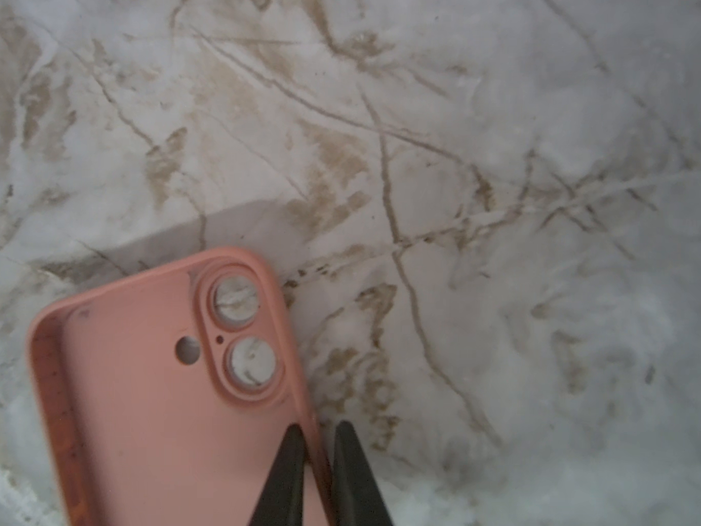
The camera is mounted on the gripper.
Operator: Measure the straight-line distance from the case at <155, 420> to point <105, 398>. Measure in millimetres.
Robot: 17 mm
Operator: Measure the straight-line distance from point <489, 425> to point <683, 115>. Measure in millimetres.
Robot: 95 mm
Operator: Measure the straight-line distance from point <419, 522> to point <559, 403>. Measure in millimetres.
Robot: 50 mm
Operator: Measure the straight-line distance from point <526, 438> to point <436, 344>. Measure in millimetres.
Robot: 34 mm
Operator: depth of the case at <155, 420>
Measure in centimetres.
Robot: 10.1 cm
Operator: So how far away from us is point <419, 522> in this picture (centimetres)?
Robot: 10.3 cm
